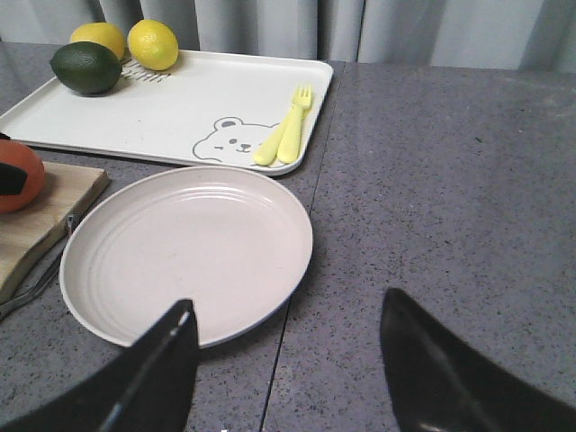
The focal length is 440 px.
Question: How far do I shift left or right to line up with the wooden cutting board @ column 31, row 229?
1) right: 22.1 cm
2) left: 22.1 cm
Answer: 2)

Question: Along the gripper's forward direction, how far do the fingertips have left to the wooden cutting board @ column 31, row 229?
1) 25.6 cm
2) 41.9 cm
Answer: 1)

